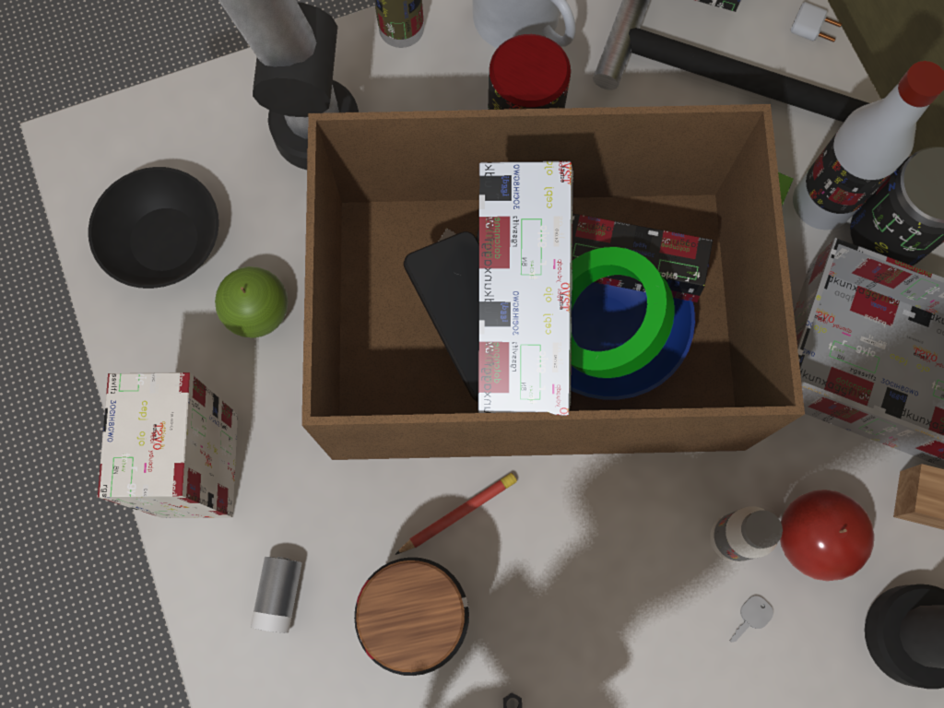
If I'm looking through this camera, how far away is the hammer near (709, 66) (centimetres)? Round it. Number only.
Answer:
99
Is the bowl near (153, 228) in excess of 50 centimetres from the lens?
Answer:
yes
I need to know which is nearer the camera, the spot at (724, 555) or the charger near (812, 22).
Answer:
spot at (724, 555)
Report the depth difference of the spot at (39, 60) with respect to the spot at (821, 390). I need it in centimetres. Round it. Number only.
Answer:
113
